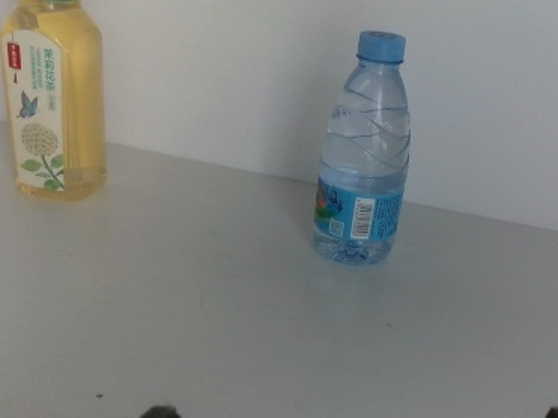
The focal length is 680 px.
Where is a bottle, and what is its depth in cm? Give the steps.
Pixel: (363, 178)
Opposite edges: (350, 264), (383, 32)
Span in the image = √((383 - 350)² + (264 - 32)²) = 234 px
Real span ≈ 16.8 cm
Distance = focal length · real span / span in the image = 680 · 16.8 / 234 = 48.8 cm
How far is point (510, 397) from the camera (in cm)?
40.4
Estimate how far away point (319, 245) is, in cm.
53.1
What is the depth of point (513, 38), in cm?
55.7
